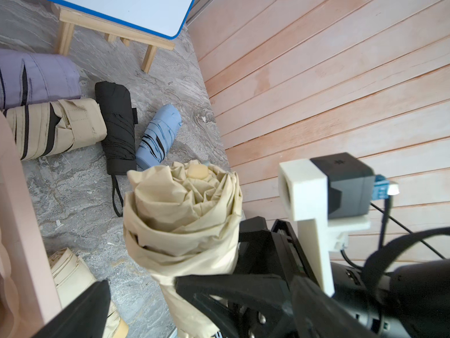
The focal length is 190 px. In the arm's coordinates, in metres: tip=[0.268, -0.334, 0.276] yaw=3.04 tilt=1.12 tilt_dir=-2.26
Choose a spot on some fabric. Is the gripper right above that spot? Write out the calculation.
Fabric: pixel (54, 127)
Where the gripper would land: (153, 281)
Error right in the picture ≈ -0.045 m
Error up in the picture ≈ 0.160 m
Picture right, in the arm's axes = (cos(yaw), sin(yaw)) = (cos(3.04), sin(3.04)) = (-0.995, 0.101)
Picture up, in the arm's axes = (-sin(yaw), cos(yaw)) = (-0.101, -0.995)
Move = error right · picture right + error up · picture up = -0.045 · (-0.995, 0.101) + 0.160 · (-0.101, -0.995) = (0.029, -0.164) m
Target = tip + move = (0.268, -0.334) + (0.029, -0.164) = (0.297, -0.498) m
Length of the move = √(0.029² + (-0.164)²) = 0.167 m
Lined up (within 0.02 m)? 0.167 ≥ 0.02, so no
